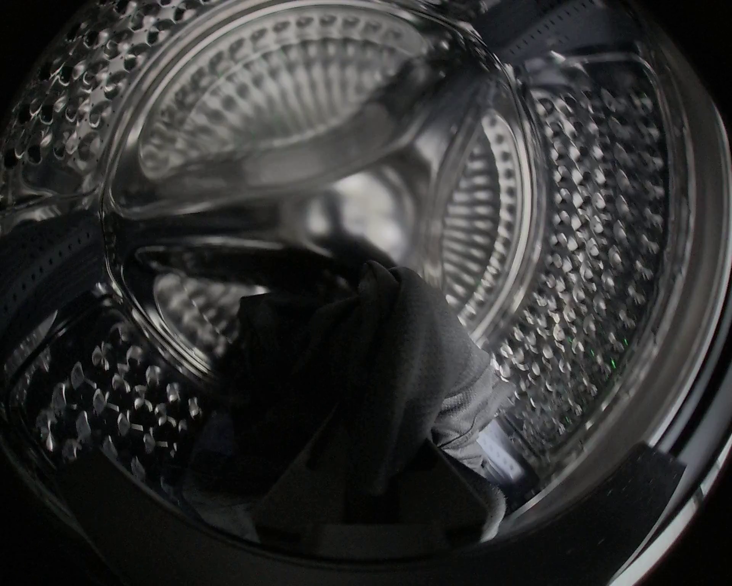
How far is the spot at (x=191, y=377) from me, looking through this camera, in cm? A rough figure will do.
15
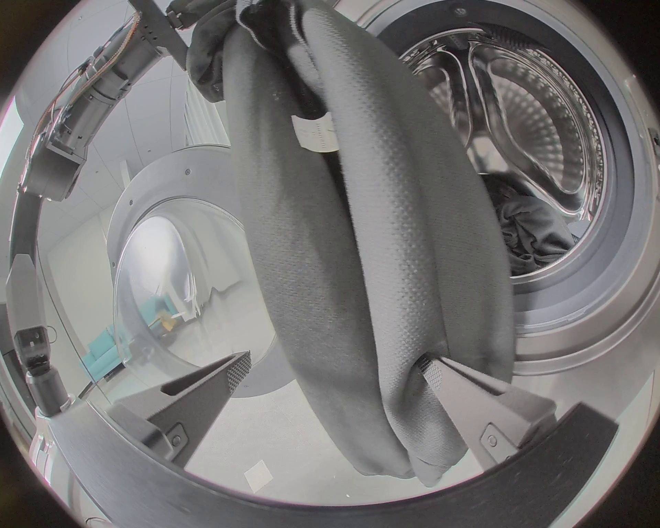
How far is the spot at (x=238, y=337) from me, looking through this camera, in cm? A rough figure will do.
25
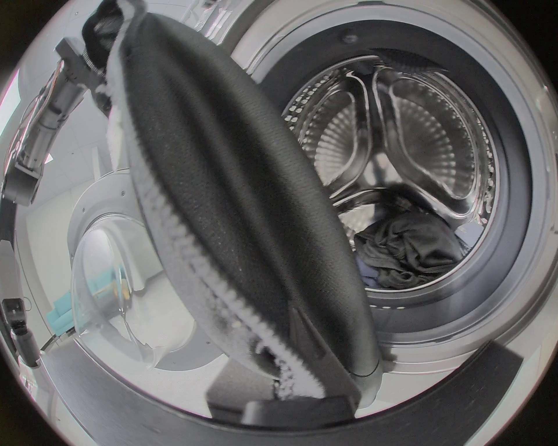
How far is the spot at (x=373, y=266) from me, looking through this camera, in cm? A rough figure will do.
23
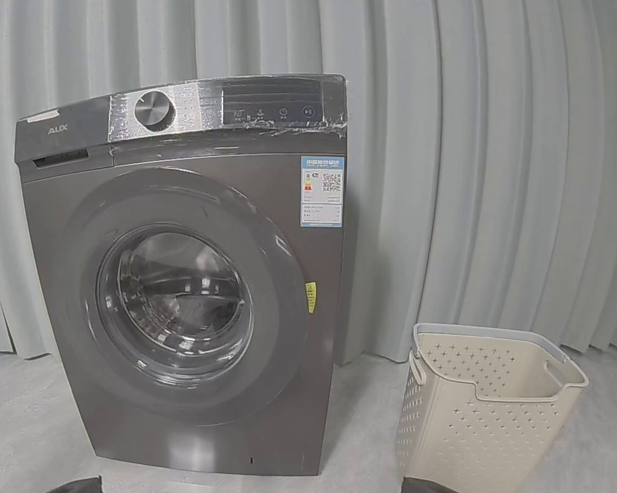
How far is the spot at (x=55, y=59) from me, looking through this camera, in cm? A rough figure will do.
84
